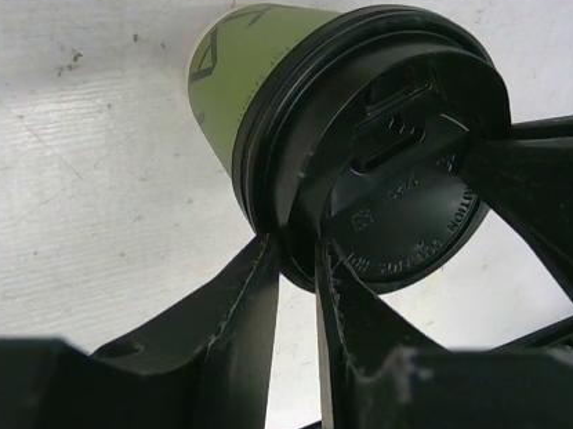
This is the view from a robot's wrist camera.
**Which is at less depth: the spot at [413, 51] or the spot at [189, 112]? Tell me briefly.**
It looks like the spot at [413, 51] is nearer.

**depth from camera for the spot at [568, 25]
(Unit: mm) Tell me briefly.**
308 millimeters, roughly.

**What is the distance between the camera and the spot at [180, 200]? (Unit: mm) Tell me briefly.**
Close to 258 millimeters.

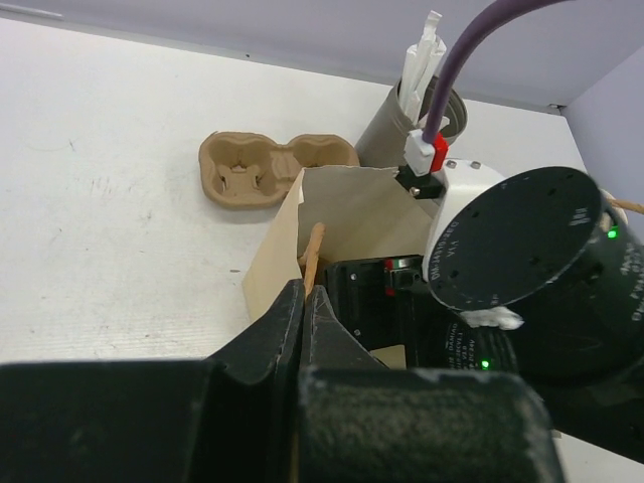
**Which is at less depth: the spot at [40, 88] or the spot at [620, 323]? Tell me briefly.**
It looks like the spot at [620, 323] is nearer.

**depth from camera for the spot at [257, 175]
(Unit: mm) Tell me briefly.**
537 millimeters, roughly.

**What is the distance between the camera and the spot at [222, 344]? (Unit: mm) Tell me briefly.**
Close to 456 millimeters.

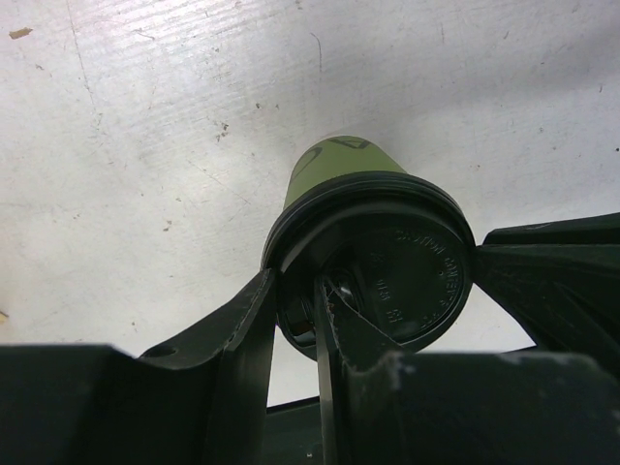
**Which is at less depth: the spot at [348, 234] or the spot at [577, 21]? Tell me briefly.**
It looks like the spot at [348, 234] is nearer.

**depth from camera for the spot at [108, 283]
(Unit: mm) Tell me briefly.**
286 millimeters, roughly.

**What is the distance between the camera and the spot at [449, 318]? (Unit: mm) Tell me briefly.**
Close to 157 millimeters.

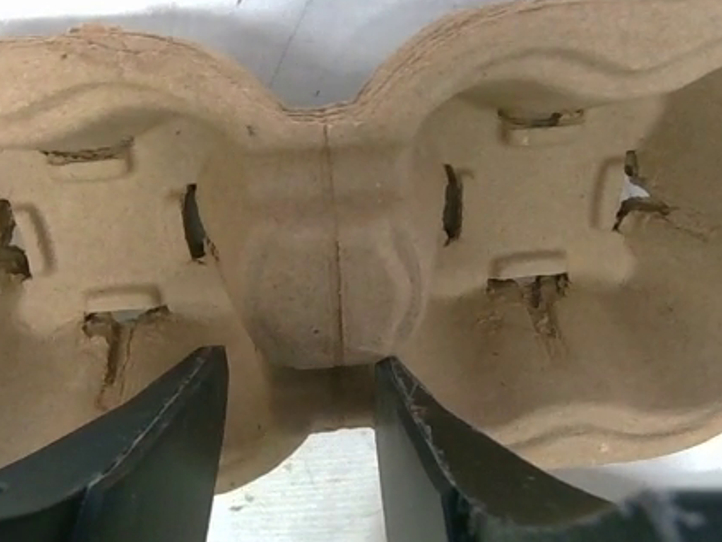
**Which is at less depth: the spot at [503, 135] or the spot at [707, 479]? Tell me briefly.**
It looks like the spot at [503, 135] is nearer.

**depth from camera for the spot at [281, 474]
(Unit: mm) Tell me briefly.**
222 millimeters, roughly.

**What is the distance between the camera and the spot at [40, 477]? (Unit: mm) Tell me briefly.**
Close to 75 millimeters.

